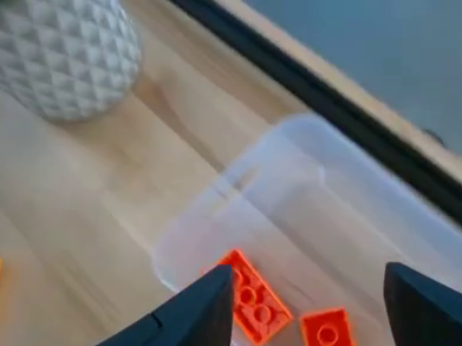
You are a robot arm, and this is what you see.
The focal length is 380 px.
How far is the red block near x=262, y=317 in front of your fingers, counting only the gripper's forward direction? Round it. Roughly 0.13 meters
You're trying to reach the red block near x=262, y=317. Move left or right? Left
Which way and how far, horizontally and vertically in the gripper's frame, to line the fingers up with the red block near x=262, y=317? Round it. 0.02 meters left, 0.11 meters down
